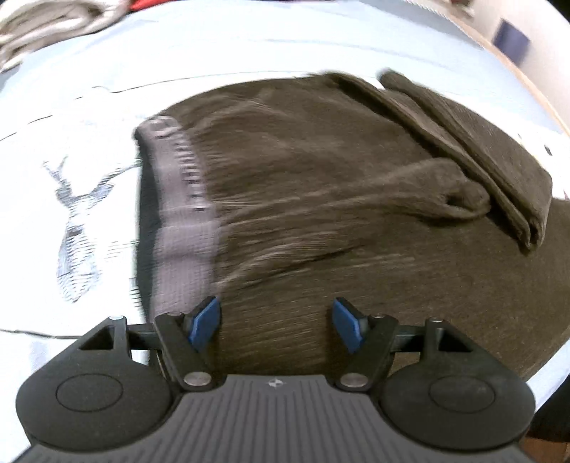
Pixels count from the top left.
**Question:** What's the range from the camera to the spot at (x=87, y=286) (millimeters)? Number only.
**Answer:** 175

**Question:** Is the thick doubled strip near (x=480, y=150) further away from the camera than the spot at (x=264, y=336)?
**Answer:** yes

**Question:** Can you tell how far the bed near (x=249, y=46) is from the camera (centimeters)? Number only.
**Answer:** 35.3

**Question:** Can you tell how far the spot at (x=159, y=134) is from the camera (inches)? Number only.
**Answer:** 8.3

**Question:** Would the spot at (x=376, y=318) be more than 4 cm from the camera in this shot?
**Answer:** yes

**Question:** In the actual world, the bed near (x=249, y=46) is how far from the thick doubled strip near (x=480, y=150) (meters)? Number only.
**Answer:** 0.375

